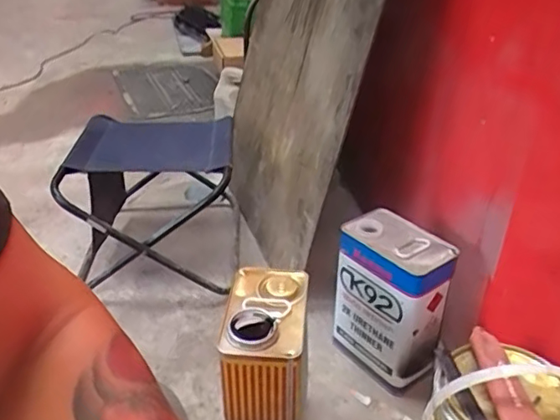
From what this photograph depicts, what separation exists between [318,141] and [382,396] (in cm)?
43.1

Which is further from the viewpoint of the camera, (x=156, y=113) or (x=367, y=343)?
(x=156, y=113)

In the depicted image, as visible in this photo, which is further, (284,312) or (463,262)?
(463,262)

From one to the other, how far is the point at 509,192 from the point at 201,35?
1671 millimetres

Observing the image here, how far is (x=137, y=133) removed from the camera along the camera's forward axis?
3.831 feet

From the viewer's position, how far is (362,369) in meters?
0.95

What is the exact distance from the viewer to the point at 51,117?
74.94 inches

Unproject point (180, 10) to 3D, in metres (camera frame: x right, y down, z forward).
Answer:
(-0.433, -0.867, 2.451)

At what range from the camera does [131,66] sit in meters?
2.17

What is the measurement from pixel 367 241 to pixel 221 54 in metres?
0.86

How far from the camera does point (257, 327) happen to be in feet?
2.29

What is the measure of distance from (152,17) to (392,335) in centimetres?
214.1

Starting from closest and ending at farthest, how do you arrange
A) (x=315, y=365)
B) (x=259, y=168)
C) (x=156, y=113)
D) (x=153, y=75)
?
(x=315, y=365) < (x=259, y=168) < (x=156, y=113) < (x=153, y=75)

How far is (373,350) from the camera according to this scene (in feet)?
3.00

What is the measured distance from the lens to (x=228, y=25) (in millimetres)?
1540

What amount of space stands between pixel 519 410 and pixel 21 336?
0.55 metres

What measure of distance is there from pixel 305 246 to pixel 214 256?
24.9 centimetres

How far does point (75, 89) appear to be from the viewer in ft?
6.37

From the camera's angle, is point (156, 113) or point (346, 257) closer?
point (346, 257)

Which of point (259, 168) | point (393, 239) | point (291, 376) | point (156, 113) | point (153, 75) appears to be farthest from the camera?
point (153, 75)

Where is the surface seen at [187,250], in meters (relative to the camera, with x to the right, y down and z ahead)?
(-0.201, 0.089, 1.233)

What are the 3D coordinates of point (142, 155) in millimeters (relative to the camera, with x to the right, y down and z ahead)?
(-267, -107, 1098)

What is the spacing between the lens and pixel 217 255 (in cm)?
119.0
